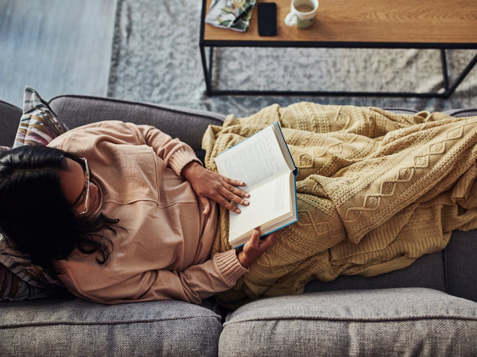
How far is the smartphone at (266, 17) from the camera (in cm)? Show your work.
Edge pixels: (267, 2), (267, 36)
Actual size across the view ≈ 14.5 cm
Apparent size = 36 - 2 = 34 px
Focal length ≈ 390 px
Distance from the camera = focal length * actual size / apparent size = 390 * 14.5 / 34 = 166.3 cm
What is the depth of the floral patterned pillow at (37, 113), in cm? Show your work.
Edge pixels: (28, 86), (28, 145)
Actual size across the view ≈ 18.9 cm
Apparent size = 145 - 86 = 59 px
Distance from the camera = focal length * actual size / apparent size = 390 * 18.9 / 59 = 124.9 cm
